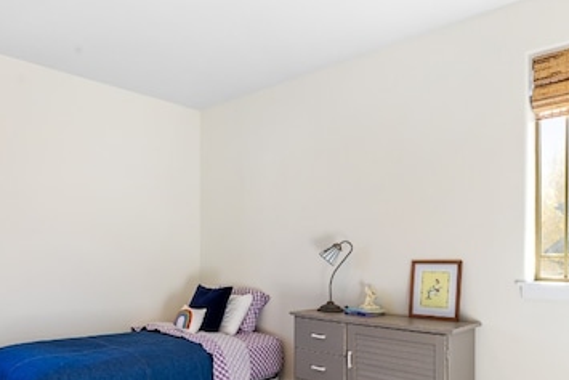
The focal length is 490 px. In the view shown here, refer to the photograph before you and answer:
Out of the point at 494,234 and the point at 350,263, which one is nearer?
the point at 494,234

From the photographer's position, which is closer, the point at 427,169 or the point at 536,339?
the point at 536,339

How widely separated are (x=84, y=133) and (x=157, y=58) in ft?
2.93

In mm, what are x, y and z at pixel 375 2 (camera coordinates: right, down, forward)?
(488, -1027, 2949)

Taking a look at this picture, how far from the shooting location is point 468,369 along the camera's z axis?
2.84 meters

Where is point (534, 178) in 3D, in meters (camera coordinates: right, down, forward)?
(1.39, -0.04, 2.98)

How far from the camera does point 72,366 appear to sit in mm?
2502

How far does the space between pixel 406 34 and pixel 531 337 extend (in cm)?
198

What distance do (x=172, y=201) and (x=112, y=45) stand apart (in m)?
1.60

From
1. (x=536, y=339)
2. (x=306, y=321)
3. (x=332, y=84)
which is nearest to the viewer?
(x=536, y=339)

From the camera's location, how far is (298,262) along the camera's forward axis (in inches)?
152

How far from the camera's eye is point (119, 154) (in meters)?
4.09

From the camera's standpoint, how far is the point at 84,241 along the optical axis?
3740 millimetres

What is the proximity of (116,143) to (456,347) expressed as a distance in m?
3.01

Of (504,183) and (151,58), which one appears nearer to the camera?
(504,183)

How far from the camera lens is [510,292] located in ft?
9.39

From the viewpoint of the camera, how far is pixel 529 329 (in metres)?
2.78

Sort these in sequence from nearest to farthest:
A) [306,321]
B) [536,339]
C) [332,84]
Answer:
[536,339]
[306,321]
[332,84]

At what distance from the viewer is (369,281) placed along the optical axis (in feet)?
11.3

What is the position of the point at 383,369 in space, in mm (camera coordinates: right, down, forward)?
(575, 1056, 2828)

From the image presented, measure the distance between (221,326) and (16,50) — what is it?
249 centimetres

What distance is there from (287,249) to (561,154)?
6.31 ft

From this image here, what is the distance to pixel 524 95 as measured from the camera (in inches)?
117
